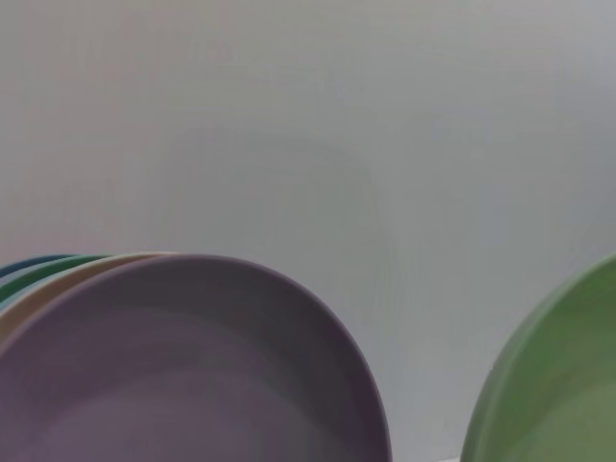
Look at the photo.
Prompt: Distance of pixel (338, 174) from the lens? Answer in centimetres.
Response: Roughly 48.9 centimetres from the viewpoint.

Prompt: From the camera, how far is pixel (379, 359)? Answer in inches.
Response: Roughly 19.4 inches from the viewpoint.

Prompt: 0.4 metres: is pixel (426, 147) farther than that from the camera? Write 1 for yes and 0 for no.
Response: 1

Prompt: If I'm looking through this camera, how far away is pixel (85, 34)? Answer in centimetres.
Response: Depth: 42.4 centimetres.

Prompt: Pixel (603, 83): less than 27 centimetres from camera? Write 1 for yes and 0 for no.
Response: 0

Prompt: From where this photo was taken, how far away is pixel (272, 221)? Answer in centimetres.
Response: That's 46.8 centimetres.

